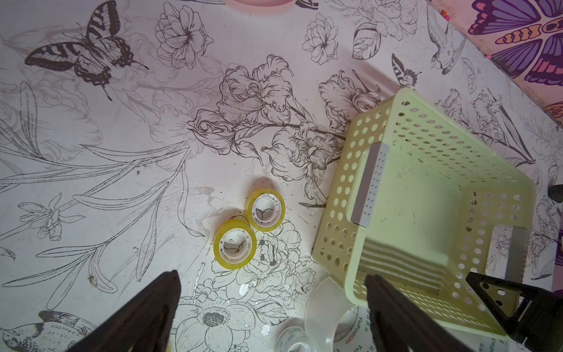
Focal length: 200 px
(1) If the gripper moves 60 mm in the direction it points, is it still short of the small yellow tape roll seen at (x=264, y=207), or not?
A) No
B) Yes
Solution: B
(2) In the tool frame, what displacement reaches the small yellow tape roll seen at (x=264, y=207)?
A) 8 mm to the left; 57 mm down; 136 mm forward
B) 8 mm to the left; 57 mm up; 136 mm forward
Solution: A
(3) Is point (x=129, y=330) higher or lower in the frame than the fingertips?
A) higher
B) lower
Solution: B
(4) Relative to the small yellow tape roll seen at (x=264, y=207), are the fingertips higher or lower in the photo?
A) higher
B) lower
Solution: B
